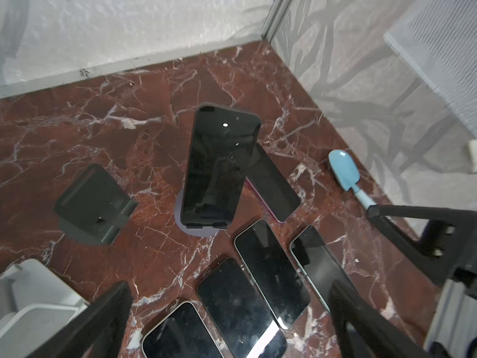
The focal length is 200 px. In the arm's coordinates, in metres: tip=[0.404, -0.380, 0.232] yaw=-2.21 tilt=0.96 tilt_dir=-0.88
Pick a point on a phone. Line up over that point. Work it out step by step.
Phone: at (219, 167)
Spot straight below the gripper: (181, 286)
Gap right in the image ≈ 0.018 m
Gap up in the image ≈ 0.115 m
Image right, in the arm's axes = (cos(yaw), sin(yaw)) = (cos(-2.21), sin(-2.21)) = (-0.597, -0.803)
Image up, in the arm's axes = (-sin(yaw), cos(yaw)) = (0.803, -0.597)
Move = gap right * image right + gap up * image up = 0.018 * (-0.597, -0.803) + 0.115 * (0.803, -0.597) = (0.082, -0.083) m
Target = tip + move = (0.404, -0.380) + (0.082, -0.083) = (0.486, -0.463) m
Distance to move = sqrt(0.082^2 + (-0.083)^2) = 0.117 m
Already lined up (within 0.02 m)? 0.117 >= 0.02, so no
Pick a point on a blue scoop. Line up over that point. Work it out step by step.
Blue scoop: at (344, 170)
Spot straight below the gripper: (181, 286)
Gap right in the image ≈ 0.334 m
Gap up in the image ≈ 0.212 m
Image right, in the arm's axes = (cos(yaw), sin(yaw)) = (cos(-2.21), sin(-2.21)) = (-0.597, -0.803)
Image up, in the arm's axes = (-sin(yaw), cos(yaw)) = (0.803, -0.597)
Move = gap right * image right + gap up * image up = 0.334 * (-0.597, -0.803) + 0.212 * (0.803, -0.597) = (-0.029, -0.395) m
Target = tip + move = (0.404, -0.380) + (-0.029, -0.395) = (0.375, -0.775) m
Distance to move = sqrt((-0.029)^2 + (-0.395)^2) = 0.396 m
Already lined up (within 0.02 m)? 0.396 >= 0.02, so no
